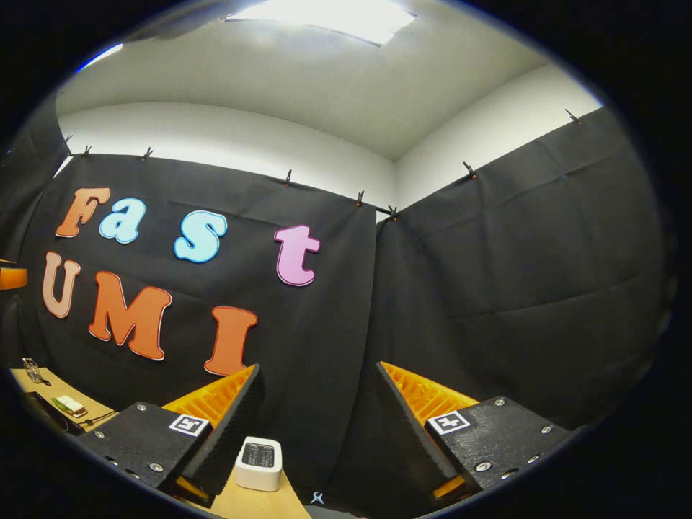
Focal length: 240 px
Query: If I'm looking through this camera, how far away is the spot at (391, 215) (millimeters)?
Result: 1283 millimetres
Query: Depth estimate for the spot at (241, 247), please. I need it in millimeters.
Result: 846 millimetres
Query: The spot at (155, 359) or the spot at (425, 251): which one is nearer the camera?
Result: the spot at (155, 359)
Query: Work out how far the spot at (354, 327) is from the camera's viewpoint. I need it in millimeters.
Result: 920 millimetres
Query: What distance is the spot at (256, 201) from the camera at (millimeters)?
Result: 975 millimetres
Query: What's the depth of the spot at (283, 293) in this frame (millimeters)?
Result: 873 millimetres
